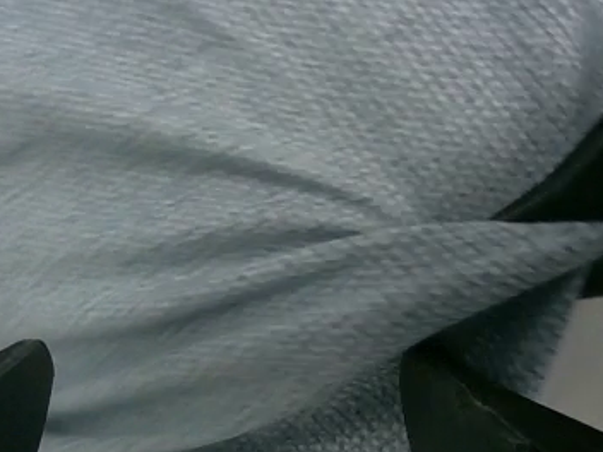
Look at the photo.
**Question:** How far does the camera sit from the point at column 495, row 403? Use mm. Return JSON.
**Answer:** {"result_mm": 103}

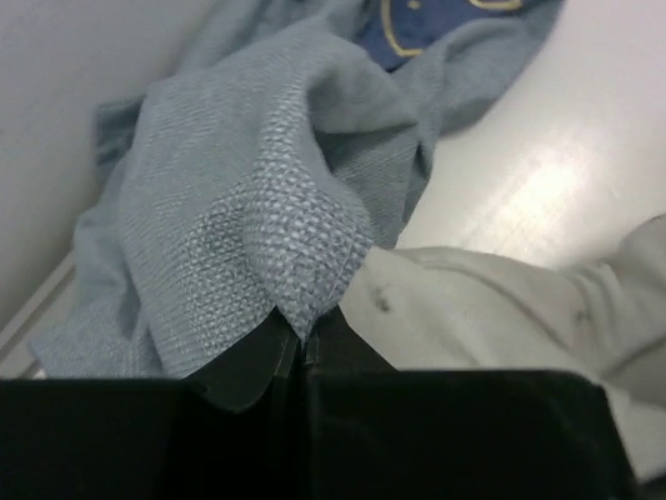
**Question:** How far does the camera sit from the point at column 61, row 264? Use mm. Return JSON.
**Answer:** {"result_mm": 381}

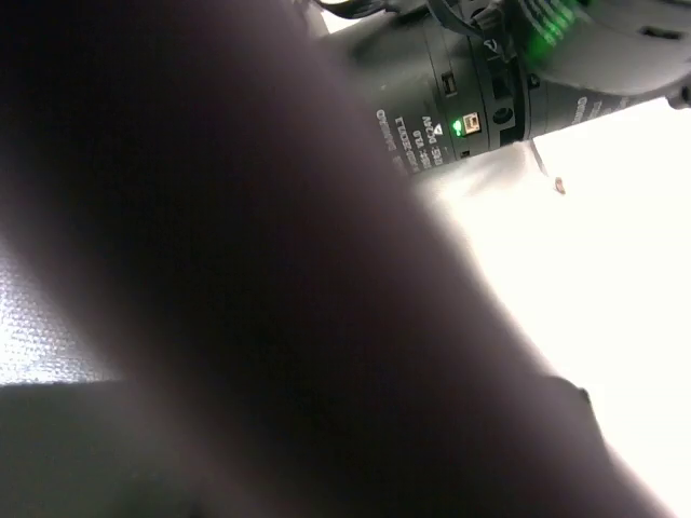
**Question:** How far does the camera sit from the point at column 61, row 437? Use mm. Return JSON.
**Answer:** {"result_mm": 32}

